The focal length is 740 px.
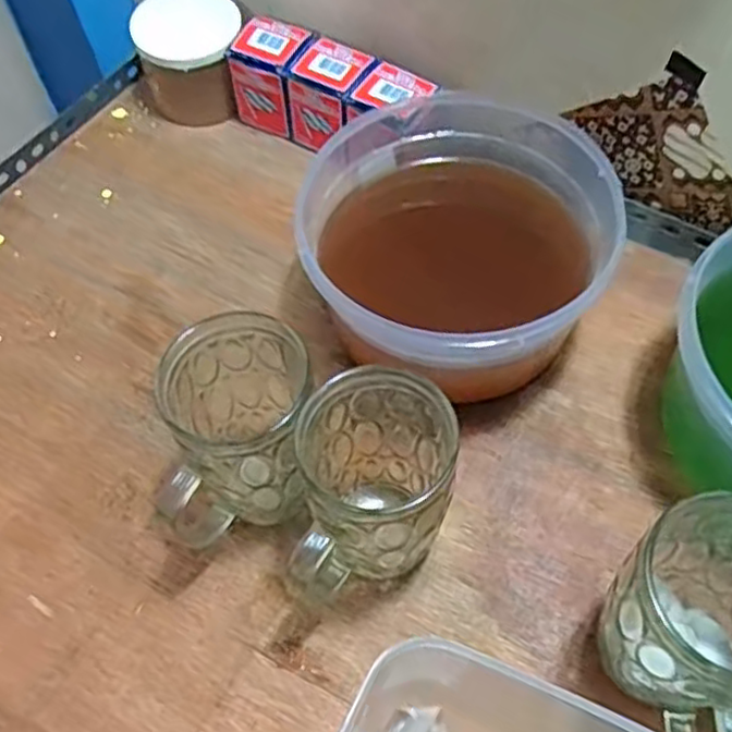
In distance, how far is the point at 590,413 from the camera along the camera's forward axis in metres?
0.48

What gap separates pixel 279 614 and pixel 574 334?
0.876 ft

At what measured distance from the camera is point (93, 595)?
0.43 m

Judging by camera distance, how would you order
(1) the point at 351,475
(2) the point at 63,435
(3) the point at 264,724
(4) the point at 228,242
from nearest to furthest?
(3) the point at 264,724, (1) the point at 351,475, (2) the point at 63,435, (4) the point at 228,242

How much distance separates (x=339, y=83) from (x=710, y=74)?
0.25 metres

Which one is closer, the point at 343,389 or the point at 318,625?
the point at 343,389

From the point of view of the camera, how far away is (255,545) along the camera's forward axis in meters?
0.45

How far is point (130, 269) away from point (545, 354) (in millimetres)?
310

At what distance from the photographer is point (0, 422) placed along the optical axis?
0.49 m

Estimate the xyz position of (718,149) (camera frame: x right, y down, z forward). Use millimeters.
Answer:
(230, -141, 484)

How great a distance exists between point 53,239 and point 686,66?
1.508ft

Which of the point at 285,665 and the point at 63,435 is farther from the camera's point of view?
the point at 63,435

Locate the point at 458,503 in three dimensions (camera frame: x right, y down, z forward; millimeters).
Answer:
(56, 84, 454)

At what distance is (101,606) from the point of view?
1.408 feet

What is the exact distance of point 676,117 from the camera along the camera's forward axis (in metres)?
0.48

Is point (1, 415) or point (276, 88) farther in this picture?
point (276, 88)

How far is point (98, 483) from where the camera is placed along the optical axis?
1.542 feet

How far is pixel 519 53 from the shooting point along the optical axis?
0.53 meters

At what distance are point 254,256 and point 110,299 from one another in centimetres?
11.0

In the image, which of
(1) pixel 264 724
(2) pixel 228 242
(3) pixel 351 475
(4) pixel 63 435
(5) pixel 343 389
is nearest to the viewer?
(5) pixel 343 389

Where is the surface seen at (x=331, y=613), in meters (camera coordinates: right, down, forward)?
(-0.020, 0.141, 0.423)

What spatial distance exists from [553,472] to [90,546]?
0.29 m

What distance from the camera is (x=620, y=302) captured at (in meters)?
0.53
